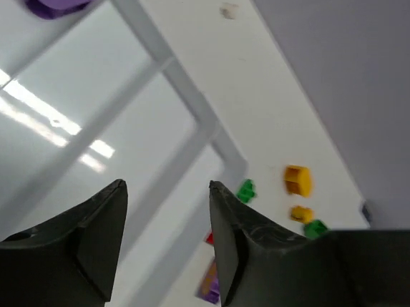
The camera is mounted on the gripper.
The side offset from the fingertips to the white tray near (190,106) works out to 2 cm to the right.
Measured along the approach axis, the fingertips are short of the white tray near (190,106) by 19 cm.
